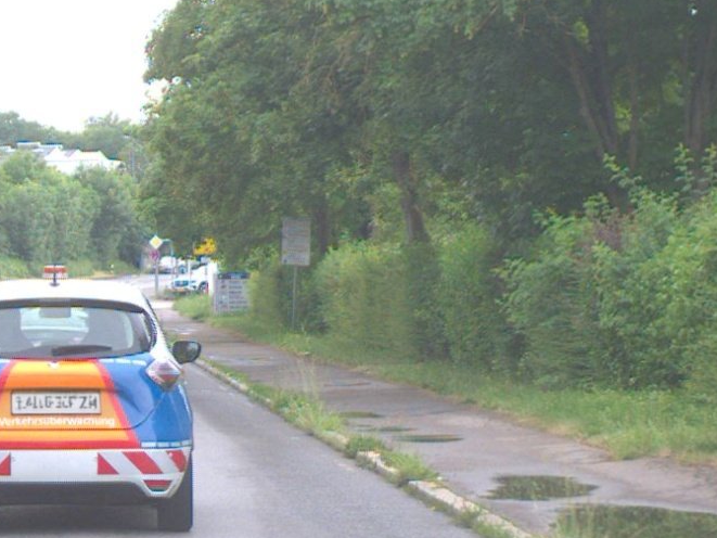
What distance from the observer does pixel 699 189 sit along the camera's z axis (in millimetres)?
49212

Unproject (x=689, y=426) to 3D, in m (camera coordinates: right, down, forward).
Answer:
(3.06, 1.45, 34.79)

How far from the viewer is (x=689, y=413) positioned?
35946 mm

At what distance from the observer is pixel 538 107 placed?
4957cm

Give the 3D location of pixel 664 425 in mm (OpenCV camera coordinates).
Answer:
(2843, 1456, 34862)

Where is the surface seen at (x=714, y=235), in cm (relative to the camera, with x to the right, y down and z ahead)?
(382, -35, 4032)

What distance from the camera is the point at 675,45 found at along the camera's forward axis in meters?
48.3

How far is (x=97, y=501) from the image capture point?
21530mm

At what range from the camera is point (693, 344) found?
39.0 meters

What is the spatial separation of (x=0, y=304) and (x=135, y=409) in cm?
106

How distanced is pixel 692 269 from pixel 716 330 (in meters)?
1.53

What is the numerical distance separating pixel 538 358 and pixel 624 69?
4.79 meters

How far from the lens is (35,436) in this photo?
70.8 feet

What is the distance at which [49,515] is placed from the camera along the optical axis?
850 inches

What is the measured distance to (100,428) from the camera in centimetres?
2166
